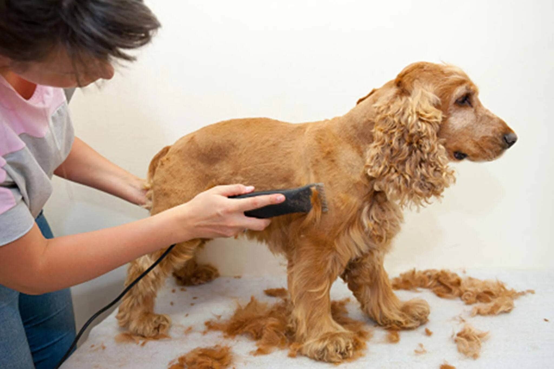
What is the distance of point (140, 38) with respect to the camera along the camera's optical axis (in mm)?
672

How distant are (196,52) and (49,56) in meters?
0.92

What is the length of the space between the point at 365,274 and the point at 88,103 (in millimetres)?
1157

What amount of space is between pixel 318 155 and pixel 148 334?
2.32 ft

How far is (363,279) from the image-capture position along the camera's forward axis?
1.25 m

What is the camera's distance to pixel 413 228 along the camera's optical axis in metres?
1.64

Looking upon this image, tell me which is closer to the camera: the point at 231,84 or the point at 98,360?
the point at 98,360

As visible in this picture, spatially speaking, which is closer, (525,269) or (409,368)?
(409,368)

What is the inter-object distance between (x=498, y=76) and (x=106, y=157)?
1417 mm

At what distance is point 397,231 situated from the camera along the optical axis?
1166mm

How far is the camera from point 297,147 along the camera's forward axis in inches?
45.1

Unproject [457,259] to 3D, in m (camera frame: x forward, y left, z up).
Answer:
(1.64, -0.67, -0.28)

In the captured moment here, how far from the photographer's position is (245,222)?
0.99 m

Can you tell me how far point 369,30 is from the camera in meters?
1.49

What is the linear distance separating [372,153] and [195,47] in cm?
83

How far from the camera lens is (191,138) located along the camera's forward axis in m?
1.26

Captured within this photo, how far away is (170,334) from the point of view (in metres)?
1.30

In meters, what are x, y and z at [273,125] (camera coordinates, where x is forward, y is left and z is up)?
(1.22, 0.01, 0.16)

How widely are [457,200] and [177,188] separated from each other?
1001mm

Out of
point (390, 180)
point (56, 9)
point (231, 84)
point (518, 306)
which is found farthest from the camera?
point (231, 84)

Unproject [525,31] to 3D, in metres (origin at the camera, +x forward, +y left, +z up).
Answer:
(1.46, -0.82, 0.50)

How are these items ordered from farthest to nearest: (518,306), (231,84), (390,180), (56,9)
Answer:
(231,84) > (518,306) > (390,180) > (56,9)
